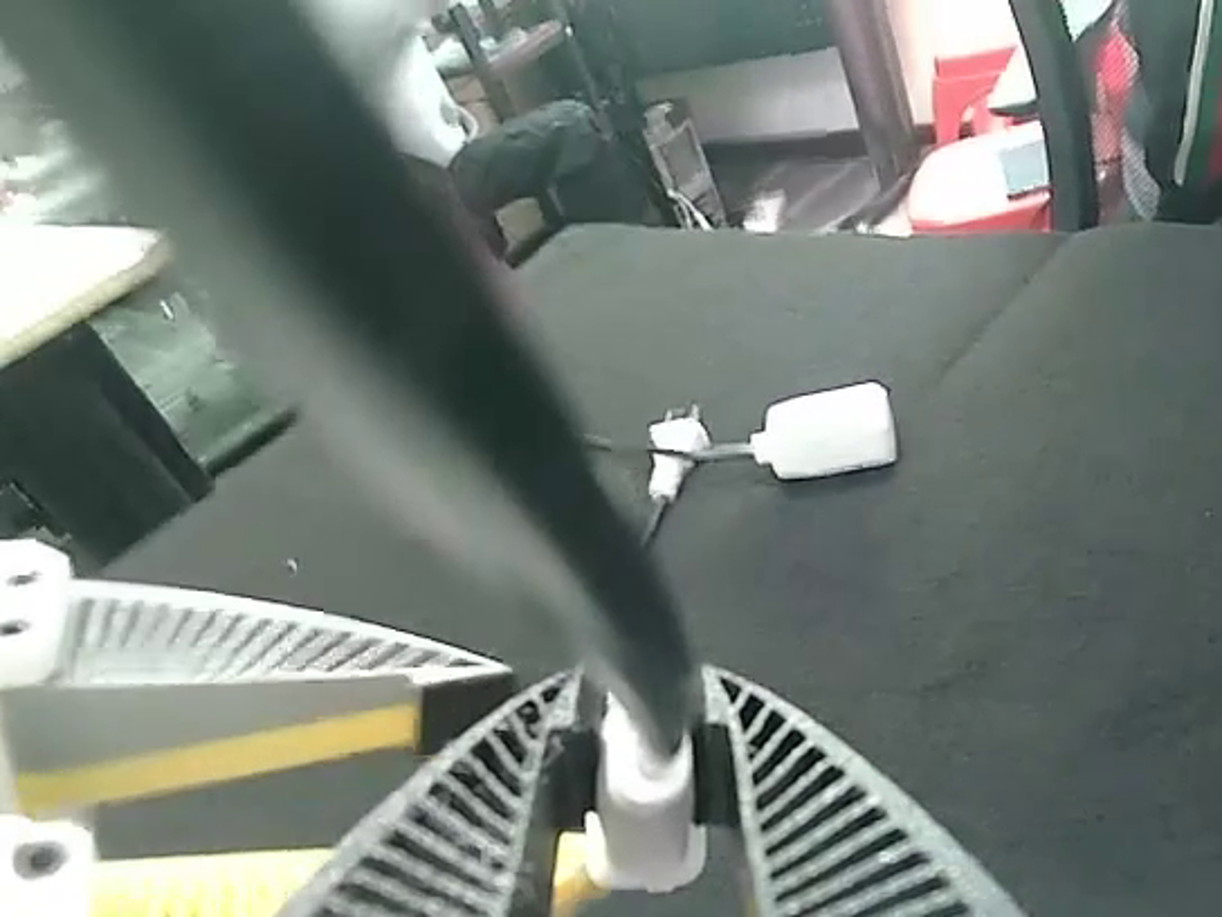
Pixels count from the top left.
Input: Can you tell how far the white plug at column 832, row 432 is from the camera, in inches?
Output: It's 15.4 in away.
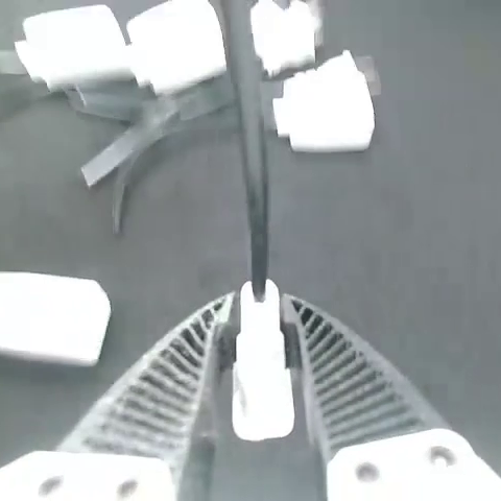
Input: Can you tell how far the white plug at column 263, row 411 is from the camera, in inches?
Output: It's 4.7 in away.
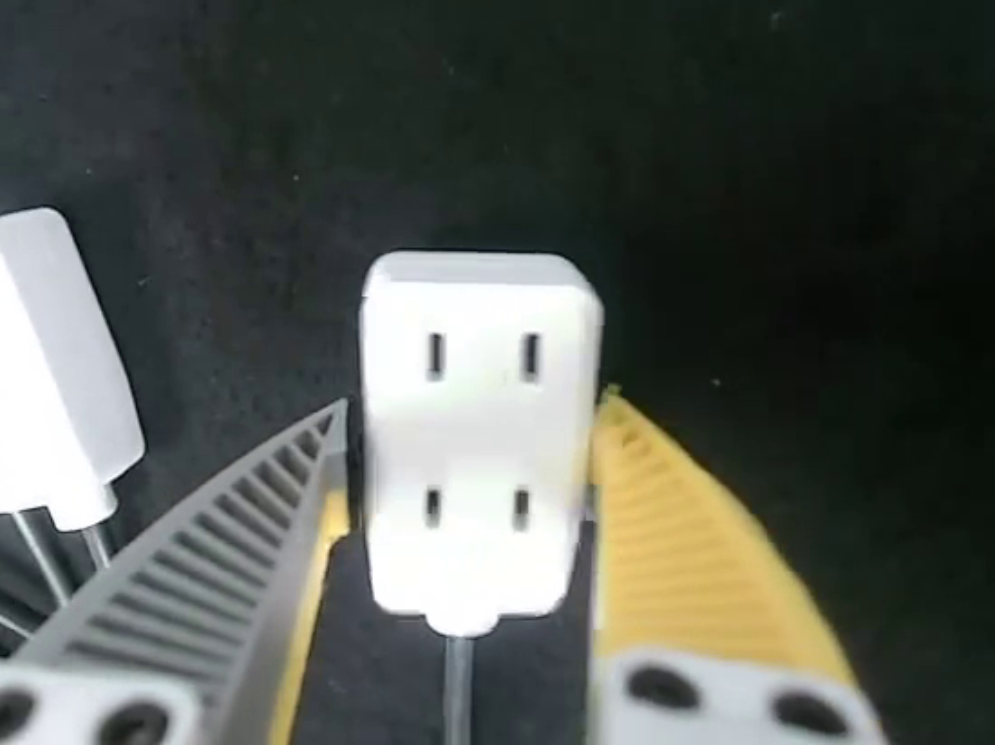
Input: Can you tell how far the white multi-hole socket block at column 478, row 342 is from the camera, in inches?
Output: It's 4.4 in away.
